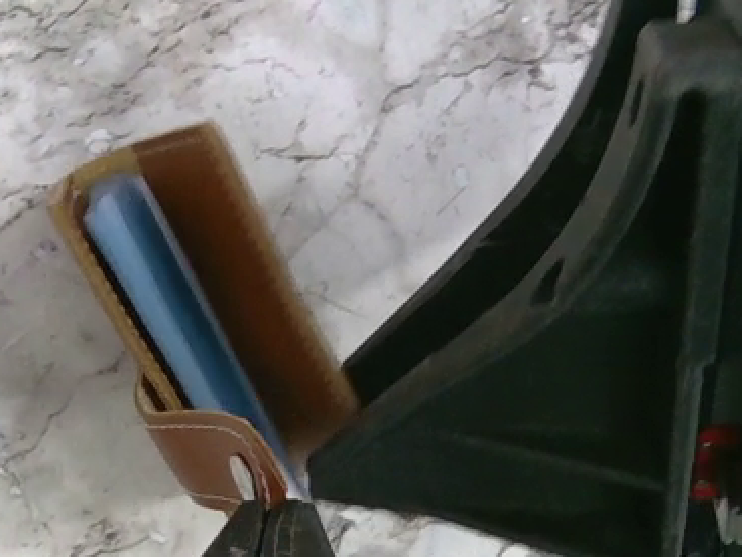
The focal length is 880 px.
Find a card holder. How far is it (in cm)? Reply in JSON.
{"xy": [212, 192], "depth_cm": 17.8}
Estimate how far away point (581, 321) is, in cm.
15.4
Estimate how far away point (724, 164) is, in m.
0.13
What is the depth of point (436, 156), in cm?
30.0
